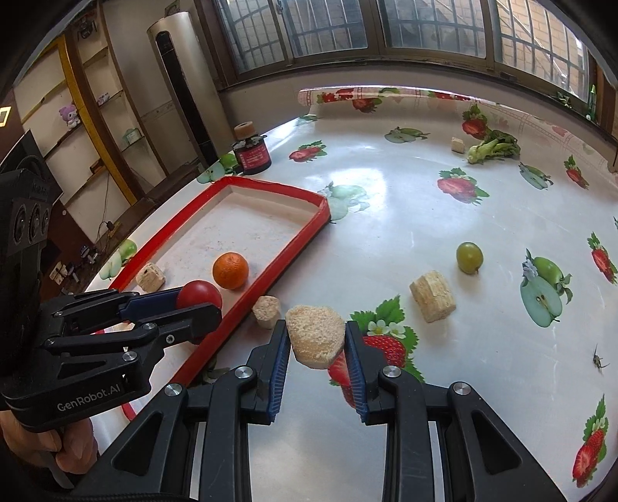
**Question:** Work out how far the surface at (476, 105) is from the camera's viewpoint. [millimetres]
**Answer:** 328 mm

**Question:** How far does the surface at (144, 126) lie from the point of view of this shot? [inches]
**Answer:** 50.0 in

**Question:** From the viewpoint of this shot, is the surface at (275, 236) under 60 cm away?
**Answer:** yes

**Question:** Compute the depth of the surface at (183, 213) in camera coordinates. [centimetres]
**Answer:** 30.8 cm

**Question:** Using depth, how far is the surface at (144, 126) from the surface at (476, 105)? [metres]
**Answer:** 2.085 m

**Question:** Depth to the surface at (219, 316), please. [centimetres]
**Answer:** 13.9 cm

